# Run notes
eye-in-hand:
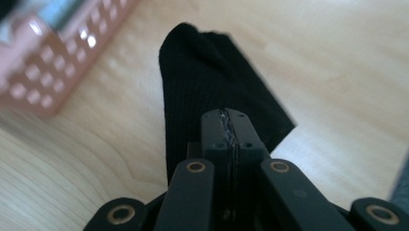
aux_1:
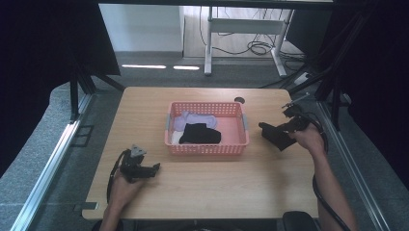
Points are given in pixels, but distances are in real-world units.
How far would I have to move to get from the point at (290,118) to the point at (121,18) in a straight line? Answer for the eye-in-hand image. 0.175 m
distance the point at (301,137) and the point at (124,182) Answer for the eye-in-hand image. 0.154 m
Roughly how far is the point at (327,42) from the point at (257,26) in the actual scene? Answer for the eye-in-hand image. 0.067 m
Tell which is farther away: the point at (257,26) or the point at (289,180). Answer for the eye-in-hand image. The point at (257,26)
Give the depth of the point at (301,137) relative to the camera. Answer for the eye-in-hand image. 0.203 m
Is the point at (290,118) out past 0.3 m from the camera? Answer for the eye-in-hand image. No
